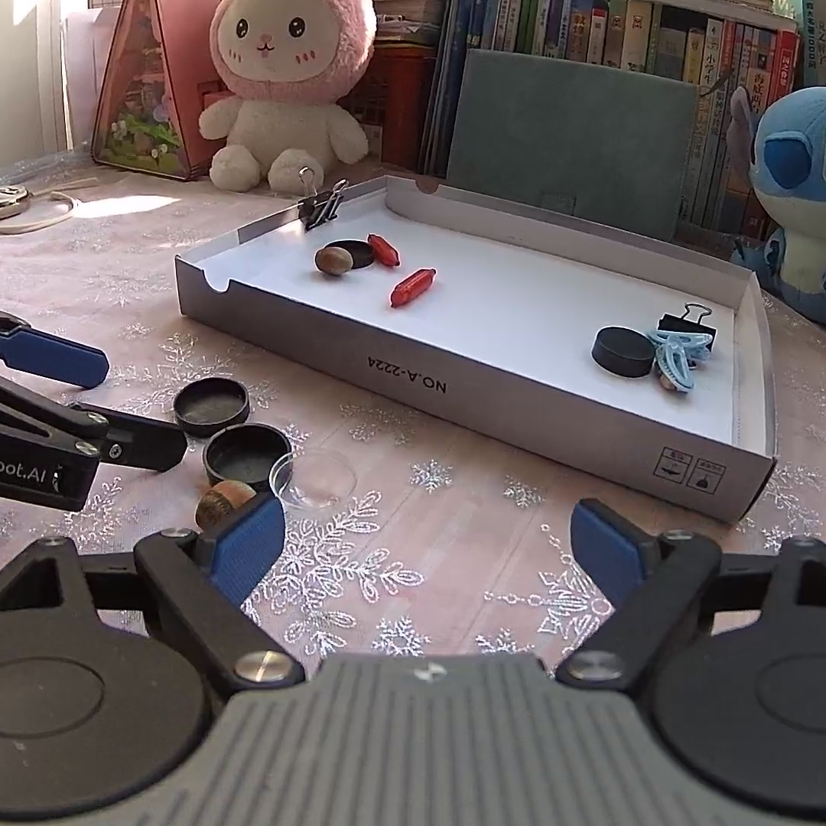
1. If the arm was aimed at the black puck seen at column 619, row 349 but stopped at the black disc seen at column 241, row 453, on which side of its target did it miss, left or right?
left
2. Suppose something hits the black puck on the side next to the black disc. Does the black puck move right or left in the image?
right
